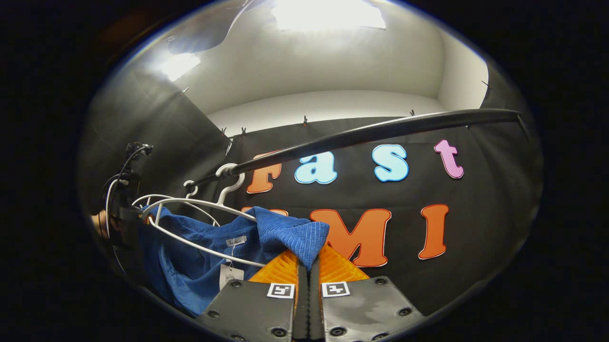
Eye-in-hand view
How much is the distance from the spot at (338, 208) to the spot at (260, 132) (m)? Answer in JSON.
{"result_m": 0.912}
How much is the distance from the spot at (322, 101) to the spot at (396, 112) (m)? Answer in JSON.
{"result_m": 0.778}
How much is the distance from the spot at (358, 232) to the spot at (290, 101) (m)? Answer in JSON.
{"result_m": 1.652}
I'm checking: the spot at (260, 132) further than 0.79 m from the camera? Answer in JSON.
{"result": true}
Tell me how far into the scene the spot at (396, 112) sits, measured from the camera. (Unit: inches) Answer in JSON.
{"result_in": 45.5}
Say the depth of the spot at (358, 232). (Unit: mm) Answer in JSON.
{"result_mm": 601}
